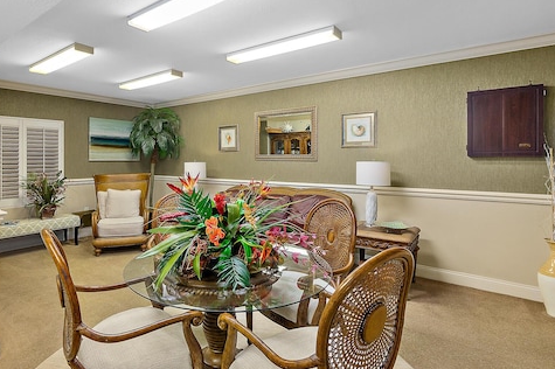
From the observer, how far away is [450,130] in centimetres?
383

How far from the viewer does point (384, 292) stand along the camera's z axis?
128 cm

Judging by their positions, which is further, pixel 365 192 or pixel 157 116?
pixel 157 116

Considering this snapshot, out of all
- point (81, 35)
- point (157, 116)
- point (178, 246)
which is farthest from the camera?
point (157, 116)

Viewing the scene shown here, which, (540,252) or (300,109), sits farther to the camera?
(300,109)

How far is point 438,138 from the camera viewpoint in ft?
12.8

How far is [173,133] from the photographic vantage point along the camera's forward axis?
617 cm

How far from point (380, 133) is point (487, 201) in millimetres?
1318

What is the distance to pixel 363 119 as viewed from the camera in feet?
14.3

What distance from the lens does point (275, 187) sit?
16.5 ft

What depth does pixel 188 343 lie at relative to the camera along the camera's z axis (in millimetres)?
1480

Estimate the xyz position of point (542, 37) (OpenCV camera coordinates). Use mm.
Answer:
(2464, -1391, 3308)

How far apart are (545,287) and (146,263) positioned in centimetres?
332

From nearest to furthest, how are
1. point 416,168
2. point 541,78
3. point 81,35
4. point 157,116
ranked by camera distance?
point 81,35 → point 541,78 → point 416,168 → point 157,116

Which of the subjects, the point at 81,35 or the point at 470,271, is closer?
the point at 81,35

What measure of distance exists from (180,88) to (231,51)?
2.05 metres

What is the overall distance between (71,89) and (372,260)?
5.73m

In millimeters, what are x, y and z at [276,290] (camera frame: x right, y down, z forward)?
(-16, 517, 1701)

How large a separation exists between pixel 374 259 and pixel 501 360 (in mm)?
2012

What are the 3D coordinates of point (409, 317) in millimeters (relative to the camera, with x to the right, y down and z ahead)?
(1116, 1130, 3111)

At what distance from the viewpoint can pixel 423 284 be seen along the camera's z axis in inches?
153

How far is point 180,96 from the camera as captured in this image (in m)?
5.87

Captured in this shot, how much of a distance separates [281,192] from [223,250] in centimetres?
319
